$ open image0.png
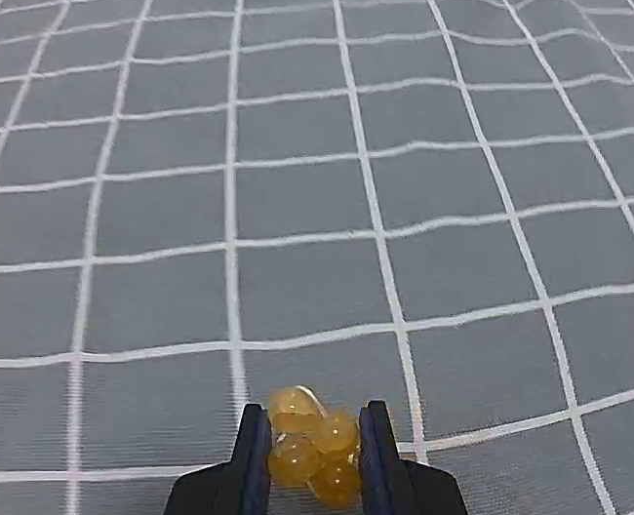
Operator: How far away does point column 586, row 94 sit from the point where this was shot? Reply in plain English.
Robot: Judging by eye, point column 586, row 94 is 0.254 meters from the camera.
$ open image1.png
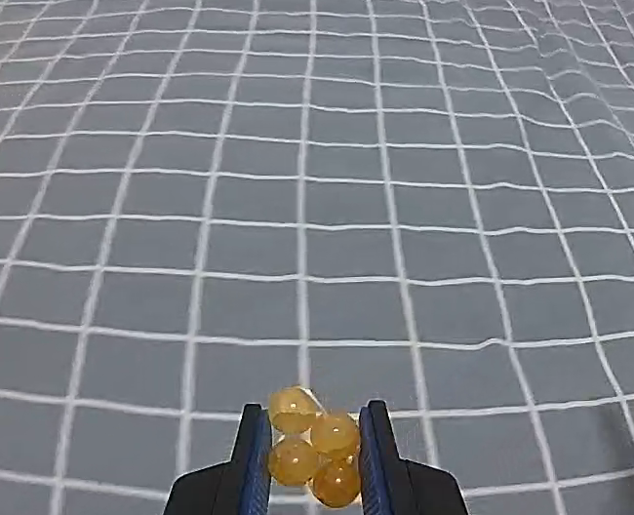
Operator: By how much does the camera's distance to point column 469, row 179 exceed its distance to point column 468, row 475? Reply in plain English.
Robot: Compared with point column 468, row 475, point column 469, row 179 is farther from the lens by 0.130 meters.
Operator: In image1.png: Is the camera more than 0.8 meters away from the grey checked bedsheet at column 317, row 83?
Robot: no
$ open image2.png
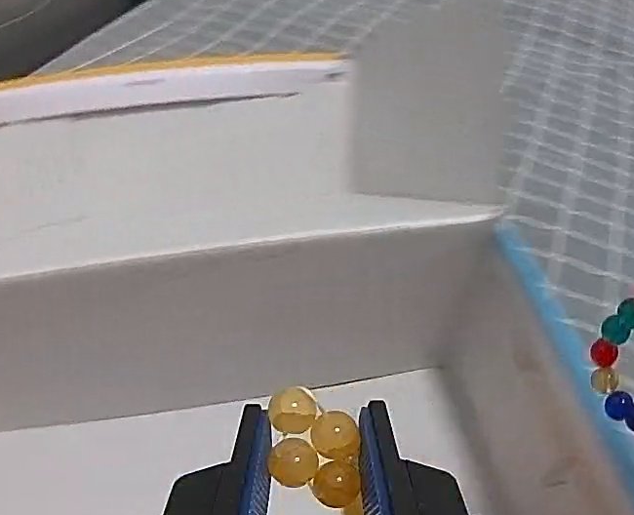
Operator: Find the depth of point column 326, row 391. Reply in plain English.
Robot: Point column 326, row 391 is at a depth of 0.341 meters.
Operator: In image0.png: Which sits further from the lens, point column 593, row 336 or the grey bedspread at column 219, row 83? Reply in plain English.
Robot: Of the grey bedspread at column 219, row 83 and point column 593, row 336, the one with the larger depth is the grey bedspread at column 219, row 83.
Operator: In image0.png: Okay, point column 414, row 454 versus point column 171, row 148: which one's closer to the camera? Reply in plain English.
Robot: Of point column 414, row 454 and point column 171, row 148, the camera is closer to point column 414, row 454.
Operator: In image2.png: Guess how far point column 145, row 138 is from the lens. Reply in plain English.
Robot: The camera is separated from point column 145, row 138 by 0.450 meters.
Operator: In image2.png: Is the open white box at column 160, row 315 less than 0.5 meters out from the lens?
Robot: yes
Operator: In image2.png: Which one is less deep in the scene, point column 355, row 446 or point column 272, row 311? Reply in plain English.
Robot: In the depth comparison of point column 355, row 446 and point column 272, row 311, the closer one is point column 355, row 446.
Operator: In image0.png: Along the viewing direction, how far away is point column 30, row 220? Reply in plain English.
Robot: Point column 30, row 220 is at a depth of 0.203 meters.
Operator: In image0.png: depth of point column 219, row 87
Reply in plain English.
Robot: The distance from the camera to point column 219, row 87 is 0.248 meters.
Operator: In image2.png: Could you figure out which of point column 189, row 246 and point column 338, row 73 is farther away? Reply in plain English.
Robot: As for point column 189, row 246 and point column 338, row 73, the farther away is point column 338, row 73.
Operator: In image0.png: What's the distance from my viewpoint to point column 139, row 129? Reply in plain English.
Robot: Point column 139, row 129 is at a depth of 0.232 meters.
